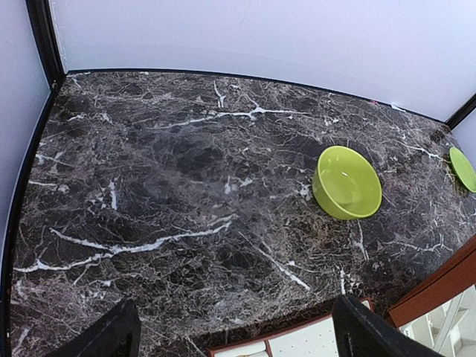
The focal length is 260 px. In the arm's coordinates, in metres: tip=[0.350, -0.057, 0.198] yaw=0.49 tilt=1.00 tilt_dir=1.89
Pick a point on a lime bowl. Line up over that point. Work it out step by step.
Lime bowl: at (346, 182)
Going straight down, the gripper lands at: (193, 319)
Offset right in the picture ≈ 0.222 m
Offset up in the picture ≈ 0.190 m
Picture right, in the arm's axes = (cos(yaw), sin(yaw)) = (cos(0.49), sin(0.49)) = (0.882, 0.471)
Picture up, in the arm's axes = (-sin(yaw), cos(yaw)) = (-0.471, 0.882)
Move = offset right × picture right + offset up × picture up = 0.222 × (0.882, 0.471) + 0.190 × (-0.471, 0.882) = (0.106, 0.272) m
Goal = tip + move = (0.350, -0.057) + (0.106, 0.272) = (0.456, 0.215) m
Distance to move = √(0.106² + 0.272²) = 0.292 m
Lined up already (within 0.02 m)? 0.292 ≥ 0.02, so no
